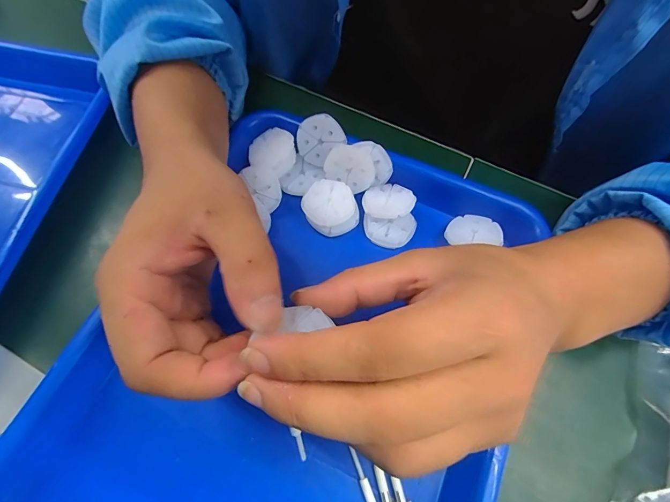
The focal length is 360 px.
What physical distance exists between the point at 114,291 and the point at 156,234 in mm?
29

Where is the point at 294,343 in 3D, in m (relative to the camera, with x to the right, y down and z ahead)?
(-0.014, 0.033, 0.128)

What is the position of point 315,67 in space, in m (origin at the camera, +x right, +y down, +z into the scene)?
(-0.019, -0.174, 0.345)

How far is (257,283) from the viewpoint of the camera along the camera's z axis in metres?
0.148

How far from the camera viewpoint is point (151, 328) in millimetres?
149

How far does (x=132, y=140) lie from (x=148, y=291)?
0.165 metres

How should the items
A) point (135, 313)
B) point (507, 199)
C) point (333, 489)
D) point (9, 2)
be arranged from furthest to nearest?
point (9, 2)
point (507, 199)
point (333, 489)
point (135, 313)

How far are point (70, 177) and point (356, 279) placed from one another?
0.251 meters

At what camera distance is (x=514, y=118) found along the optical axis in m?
0.330

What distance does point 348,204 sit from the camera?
270 mm

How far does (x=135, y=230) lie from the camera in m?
0.161

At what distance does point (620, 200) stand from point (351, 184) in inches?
6.75

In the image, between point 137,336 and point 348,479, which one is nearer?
point 137,336

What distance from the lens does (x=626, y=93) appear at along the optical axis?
24.9 centimetres

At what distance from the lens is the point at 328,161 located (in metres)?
0.272

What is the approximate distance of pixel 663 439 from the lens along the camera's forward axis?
0.224m

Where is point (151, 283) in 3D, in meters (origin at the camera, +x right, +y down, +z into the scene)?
(-0.078, 0.014, 0.156)

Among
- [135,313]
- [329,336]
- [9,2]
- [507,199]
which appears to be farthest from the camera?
[9,2]

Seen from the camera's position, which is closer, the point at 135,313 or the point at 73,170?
the point at 135,313

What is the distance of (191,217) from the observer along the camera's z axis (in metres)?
0.165

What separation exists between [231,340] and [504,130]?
1.001 ft

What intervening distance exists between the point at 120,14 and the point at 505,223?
1.006ft
